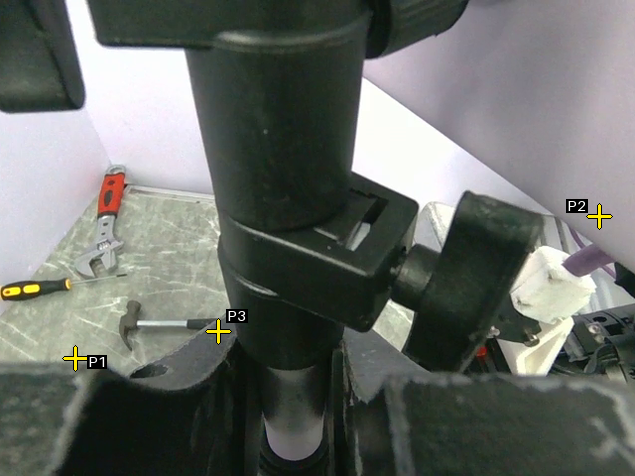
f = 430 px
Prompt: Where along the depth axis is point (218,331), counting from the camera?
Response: approx. 0.098 m

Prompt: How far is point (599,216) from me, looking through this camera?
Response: approx. 0.084 m

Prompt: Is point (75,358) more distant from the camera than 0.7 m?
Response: nope

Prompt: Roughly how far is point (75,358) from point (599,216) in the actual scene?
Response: approx. 0.581 m

